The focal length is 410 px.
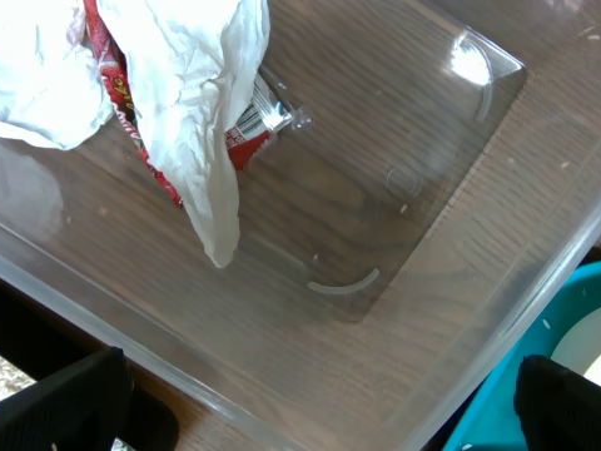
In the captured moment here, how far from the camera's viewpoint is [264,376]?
23.1cm

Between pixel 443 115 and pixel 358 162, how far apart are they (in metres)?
0.048

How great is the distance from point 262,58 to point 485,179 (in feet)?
0.405

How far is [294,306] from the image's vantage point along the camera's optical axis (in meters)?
0.222

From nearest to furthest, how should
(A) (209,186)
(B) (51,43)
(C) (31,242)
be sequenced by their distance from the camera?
(A) (209,186), (B) (51,43), (C) (31,242)

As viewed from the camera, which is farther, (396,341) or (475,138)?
(396,341)

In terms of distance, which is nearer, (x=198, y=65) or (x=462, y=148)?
(x=198, y=65)

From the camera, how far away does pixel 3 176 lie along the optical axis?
23.0 centimetres

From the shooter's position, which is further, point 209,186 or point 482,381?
point 482,381

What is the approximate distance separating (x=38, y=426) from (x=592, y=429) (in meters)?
0.094

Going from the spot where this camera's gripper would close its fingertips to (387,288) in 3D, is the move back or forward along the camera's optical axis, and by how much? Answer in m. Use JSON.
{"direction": "forward", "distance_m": 0.119}

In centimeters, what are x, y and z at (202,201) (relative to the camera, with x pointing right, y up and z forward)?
(-3.8, 0.9, 16.1)

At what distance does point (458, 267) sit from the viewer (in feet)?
0.683

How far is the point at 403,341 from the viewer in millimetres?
218

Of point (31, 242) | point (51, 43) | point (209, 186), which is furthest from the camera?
point (31, 242)

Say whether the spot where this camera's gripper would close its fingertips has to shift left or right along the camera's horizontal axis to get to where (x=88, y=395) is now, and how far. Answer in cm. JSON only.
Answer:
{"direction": "left", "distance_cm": 4.6}

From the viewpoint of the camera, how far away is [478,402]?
8.01 inches

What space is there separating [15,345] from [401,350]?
0.695ft

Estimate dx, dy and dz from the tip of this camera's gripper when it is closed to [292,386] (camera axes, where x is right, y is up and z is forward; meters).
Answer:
(-0.009, -0.057, 0.135)

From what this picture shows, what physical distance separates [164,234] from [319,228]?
84mm

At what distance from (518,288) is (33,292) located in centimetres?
26.9

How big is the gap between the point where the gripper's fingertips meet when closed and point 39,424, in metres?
0.054

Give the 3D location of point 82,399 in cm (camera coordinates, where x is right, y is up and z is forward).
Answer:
(-4.2, -3.3, 7.9)

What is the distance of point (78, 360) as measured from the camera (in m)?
0.241

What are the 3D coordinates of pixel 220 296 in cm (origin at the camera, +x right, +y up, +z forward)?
(-4.3, -3.9, 22.6)

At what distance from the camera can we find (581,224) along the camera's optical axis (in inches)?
7.76

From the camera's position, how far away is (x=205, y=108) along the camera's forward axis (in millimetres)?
168
